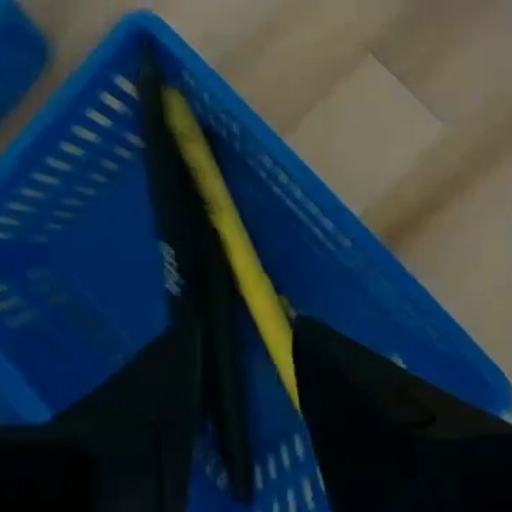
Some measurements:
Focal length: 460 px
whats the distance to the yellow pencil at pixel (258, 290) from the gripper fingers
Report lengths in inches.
2.0 in
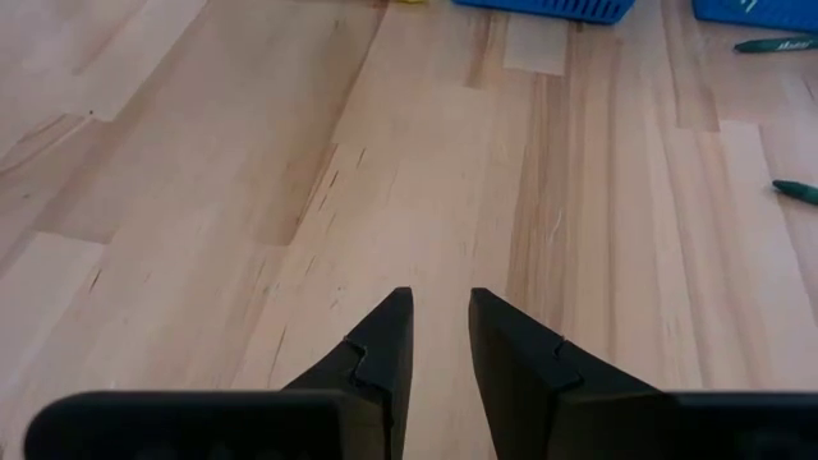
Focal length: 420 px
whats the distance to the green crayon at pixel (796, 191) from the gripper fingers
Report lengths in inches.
9.4 in
